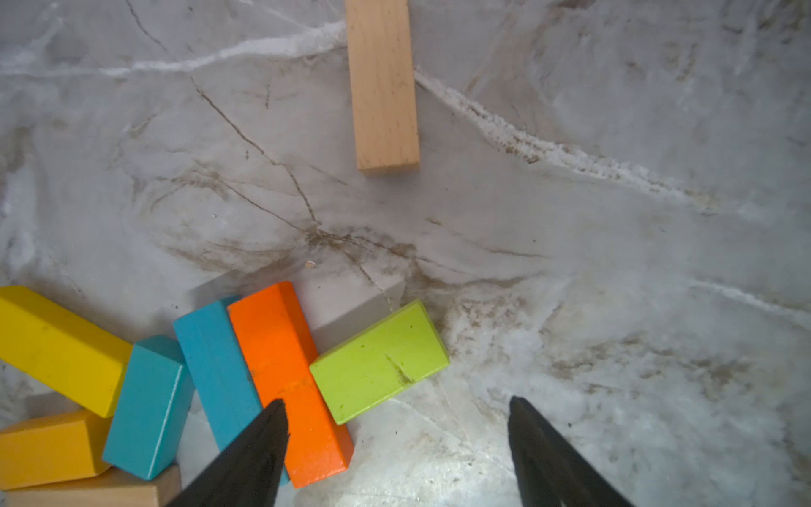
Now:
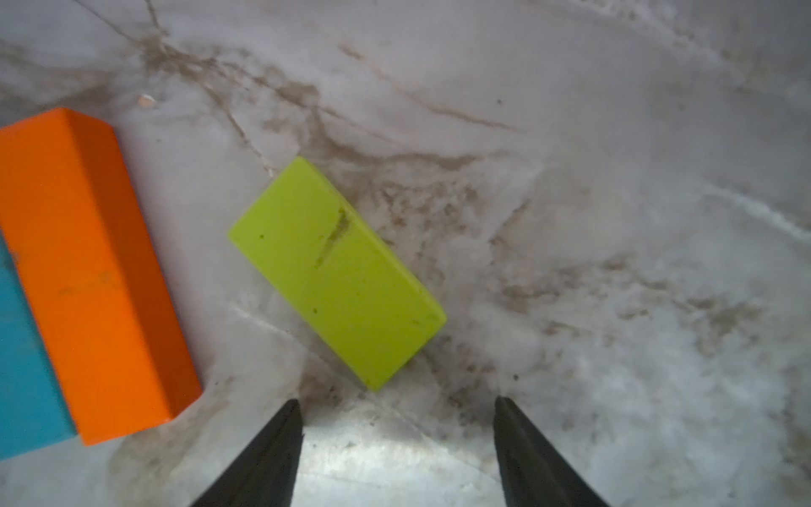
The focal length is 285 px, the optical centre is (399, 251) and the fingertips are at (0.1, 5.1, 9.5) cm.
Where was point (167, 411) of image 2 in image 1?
[342, 464]
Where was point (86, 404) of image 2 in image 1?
[296, 462]
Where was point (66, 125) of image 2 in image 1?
[279, 293]
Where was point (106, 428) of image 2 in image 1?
[307, 476]
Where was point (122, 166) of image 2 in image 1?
[299, 306]
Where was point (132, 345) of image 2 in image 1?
[322, 423]
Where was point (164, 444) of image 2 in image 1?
[331, 485]
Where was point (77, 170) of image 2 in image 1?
[286, 319]
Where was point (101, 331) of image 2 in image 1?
[302, 415]
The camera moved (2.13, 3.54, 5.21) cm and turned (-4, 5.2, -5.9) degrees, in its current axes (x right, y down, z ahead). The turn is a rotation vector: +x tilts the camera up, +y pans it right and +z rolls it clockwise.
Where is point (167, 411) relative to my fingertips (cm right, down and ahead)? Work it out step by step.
Match in image 1: (342, 464)
Lens distortion: small
With the camera's turn undone = (342, 464) rotated by (4, -5.2, 5.9) degrees = (298, 431)
Shift in x = 298 − 167 = 131 px
Pixels from centre = 298 − 399 = -101 px
Depth = (focal length × move right − pixels from centre × move ahead) ÷ shift = (285 × 2.13 − (-101) × 5.21) ÷ 131 = (607.05 − (-526.21)) ÷ 131 = 1133.26 ÷ 131 = 8.7 cm
Right of the camera ≈ -7.2 cm
Down from the camera ≈ 4.5 cm
From the fingertips = (right, down, depth) − fingertips = (-7.2, 4.5, 8.7) − (0.1, 5.1, 9.5) = (-7.3, -0.6, -0.8) cm
Would closing now pinch that exact spot? no
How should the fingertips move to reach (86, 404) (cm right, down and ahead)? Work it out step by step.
Match in image 1: (296, 462)
Lens distortion: small
With the camera's turn undone = (296, 462) rotated by (4, -5.2, 5.9) degrees = (251, 428)
Shift in x = 251 − 86 = 165 px
Pixels from centre = 251 − 399 = -148 px
Depth = (focal length × move right − pixels from centre × move ahead) ÷ shift = (285 × 2.13 − (-148) × 5.21) ÷ 165 = (607.05 − (-771.08)) ÷ 165 = 1378.13 ÷ 165 = 8.4 cm
Right of the camera ≈ -9.2 cm
Down from the camera ≈ 4.2 cm
From the fingertips = (right, down, depth) − fingertips = (-9.2, 4.2, 8.4) − (0.1, 5.1, 9.5) = (-9.3, -0.9, -1.1) cm
Would closing now pinch that exact spot? no
